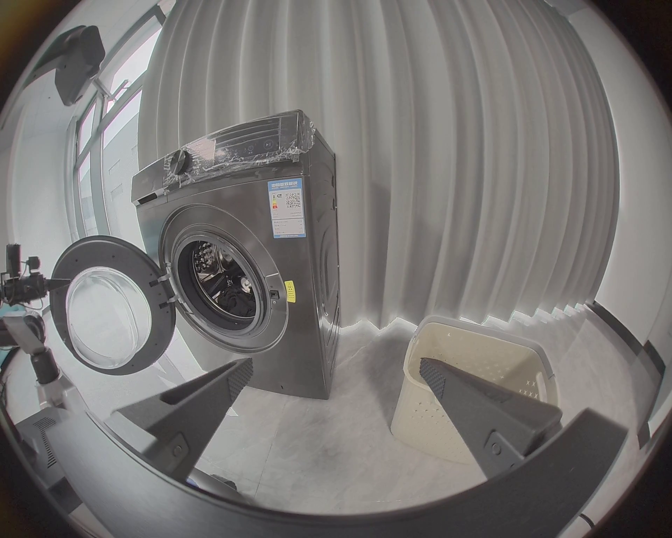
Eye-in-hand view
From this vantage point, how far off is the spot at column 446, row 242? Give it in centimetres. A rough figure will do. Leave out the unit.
70
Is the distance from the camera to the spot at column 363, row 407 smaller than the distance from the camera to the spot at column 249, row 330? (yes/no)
No
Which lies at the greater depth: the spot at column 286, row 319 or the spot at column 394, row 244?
spot at column 394, row 244
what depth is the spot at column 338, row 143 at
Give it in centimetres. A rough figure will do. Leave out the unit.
62
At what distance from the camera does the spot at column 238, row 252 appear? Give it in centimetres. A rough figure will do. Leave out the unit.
38
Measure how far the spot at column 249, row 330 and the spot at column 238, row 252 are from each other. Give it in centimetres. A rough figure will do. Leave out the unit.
24
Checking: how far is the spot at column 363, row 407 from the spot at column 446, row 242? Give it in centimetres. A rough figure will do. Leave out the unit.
73
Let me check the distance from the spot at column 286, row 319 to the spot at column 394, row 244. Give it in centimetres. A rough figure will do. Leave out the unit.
55
